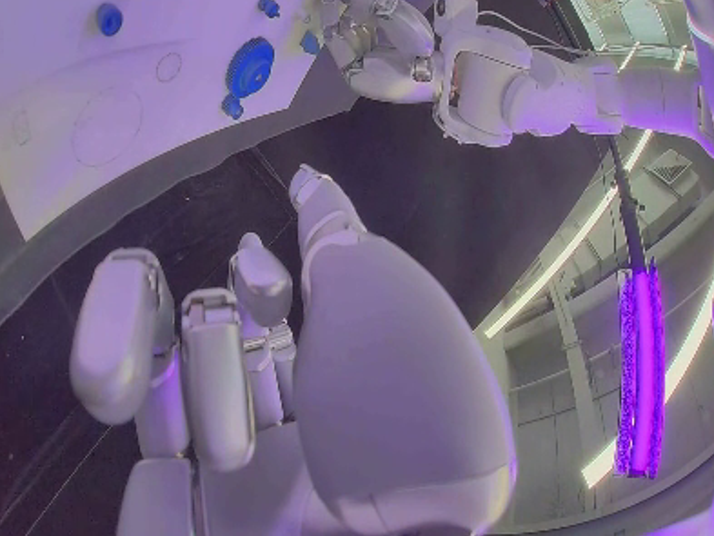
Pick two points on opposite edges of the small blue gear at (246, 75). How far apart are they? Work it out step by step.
True size ≈ 6.0 cm
Opposite edges: (236, 97), (265, 39)
Size in the image = √((265 - 236)² + (97 - 39)²) = 65 px
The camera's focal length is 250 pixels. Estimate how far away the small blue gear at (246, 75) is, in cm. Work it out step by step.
Depth = focal length × true size / size in the image = 250 × 6.0 / 65 = 23.1 cm
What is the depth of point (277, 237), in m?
0.919
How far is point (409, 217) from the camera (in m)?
1.024
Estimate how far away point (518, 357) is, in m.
2.413
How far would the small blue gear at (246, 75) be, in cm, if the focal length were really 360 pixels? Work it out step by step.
Depth = focal length × true size / size in the image = 360 × 6.0 / 65 = 33.2 cm
